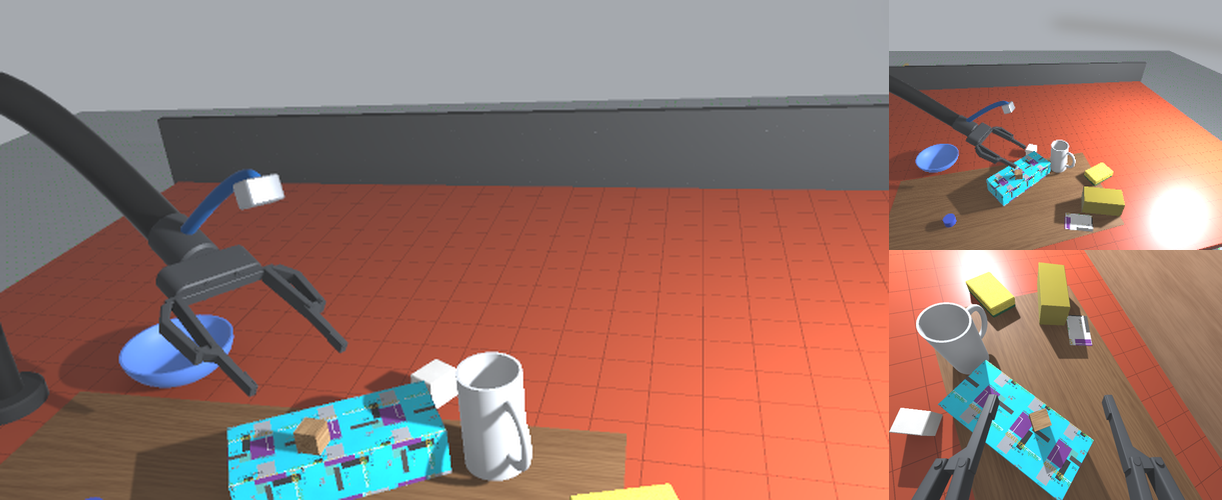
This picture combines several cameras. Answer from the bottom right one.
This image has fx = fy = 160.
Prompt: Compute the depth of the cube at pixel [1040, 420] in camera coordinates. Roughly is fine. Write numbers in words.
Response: Two hundred eleven millimetres.

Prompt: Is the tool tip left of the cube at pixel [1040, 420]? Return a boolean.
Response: False

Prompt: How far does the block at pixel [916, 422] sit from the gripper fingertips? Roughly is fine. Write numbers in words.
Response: Two hundred eleven millimetres.

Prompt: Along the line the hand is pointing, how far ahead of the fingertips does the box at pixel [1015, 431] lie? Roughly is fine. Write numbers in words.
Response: Fourteen millimetres.

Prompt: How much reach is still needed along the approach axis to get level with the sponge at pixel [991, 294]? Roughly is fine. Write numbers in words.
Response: Two hundred seventy-five millimetres.

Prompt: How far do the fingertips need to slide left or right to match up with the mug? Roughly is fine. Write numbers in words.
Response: Left by one hundred sixty-three millimetres.

